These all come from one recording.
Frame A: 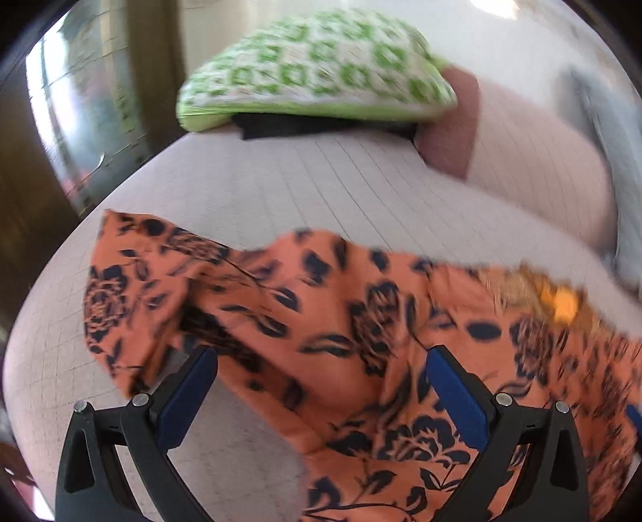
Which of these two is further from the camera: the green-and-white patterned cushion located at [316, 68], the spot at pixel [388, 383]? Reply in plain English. Looks like the green-and-white patterned cushion located at [316, 68].
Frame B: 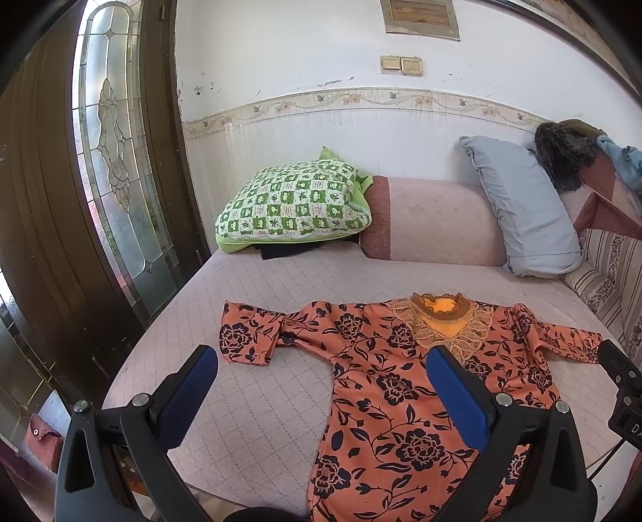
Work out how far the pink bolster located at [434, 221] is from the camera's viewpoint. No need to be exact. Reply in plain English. Somewhere near 74 cm.
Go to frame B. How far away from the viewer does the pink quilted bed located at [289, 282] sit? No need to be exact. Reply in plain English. Somewhere near 70 cm.
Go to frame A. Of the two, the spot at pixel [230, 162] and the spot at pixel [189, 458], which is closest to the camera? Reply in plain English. Looks like the spot at pixel [189, 458].
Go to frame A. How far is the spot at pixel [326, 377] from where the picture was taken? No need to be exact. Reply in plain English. Close to 14 cm.
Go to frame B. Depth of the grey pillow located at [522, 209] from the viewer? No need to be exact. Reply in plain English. It's 57 cm away.
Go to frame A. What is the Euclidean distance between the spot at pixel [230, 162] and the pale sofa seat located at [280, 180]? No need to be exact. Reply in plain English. approx 11 cm
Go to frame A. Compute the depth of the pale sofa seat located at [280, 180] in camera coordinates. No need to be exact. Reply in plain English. Maybe 31 cm.
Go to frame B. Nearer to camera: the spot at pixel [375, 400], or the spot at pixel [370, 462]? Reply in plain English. The nearer one is the spot at pixel [370, 462].
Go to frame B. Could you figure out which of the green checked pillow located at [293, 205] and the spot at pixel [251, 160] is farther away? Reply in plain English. The spot at pixel [251, 160] is more distant.
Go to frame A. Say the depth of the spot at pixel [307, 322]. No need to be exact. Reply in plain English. The spot at pixel [307, 322] sits about 15 cm away.
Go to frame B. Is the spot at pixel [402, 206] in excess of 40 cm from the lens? yes
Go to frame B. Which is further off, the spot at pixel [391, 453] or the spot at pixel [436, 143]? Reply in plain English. That would be the spot at pixel [436, 143].
